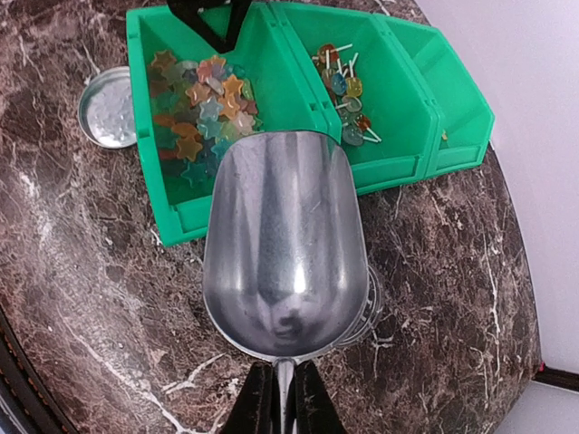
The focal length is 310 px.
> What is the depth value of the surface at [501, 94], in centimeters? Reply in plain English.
The distance between the lens and the surface at [501, 94] is 41.9 cm.
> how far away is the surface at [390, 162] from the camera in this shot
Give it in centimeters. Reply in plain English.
In this image, the depth of the surface at [390, 162] is roughly 25.7 cm.
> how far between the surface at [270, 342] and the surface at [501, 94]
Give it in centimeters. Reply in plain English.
The real-world distance between the surface at [270, 342] and the surface at [501, 94] is approximately 55.4 cm.
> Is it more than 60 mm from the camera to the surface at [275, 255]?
yes
